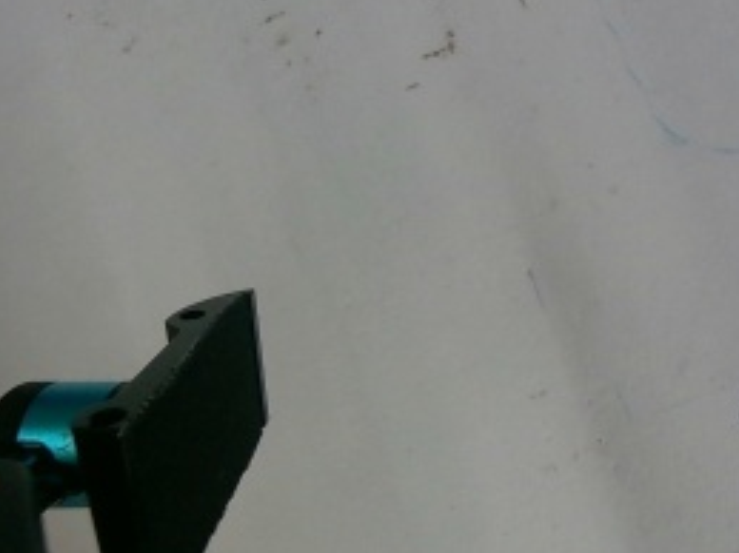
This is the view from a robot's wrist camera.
Is the white tabletop at 520,158 set back farther from the camera than the point at 35,158?
(1) No
(2) Yes

(1)

Is the point at 643,255 set back farther from the camera than the point at 263,223?
(1) Yes
(2) No

(2)

Give me the range from the camera to the point at 426,35.
(1) 0.146m
(2) 0.238m
(3) 0.089m
(4) 0.055m

(2)

From the camera, how far is the point at 261,534?
(1) 0.145m
(2) 0.255m

(2)

Distance of the point at 426,35 relative to the white tabletop at 520,158?
(1) 0.060m
(2) 0.017m
(3) 0.113m
(4) 0.032m

(1)

Checking: how far is the point at 477,220 from my camera right now?
(1) 0.496m
(2) 0.232m

(2)

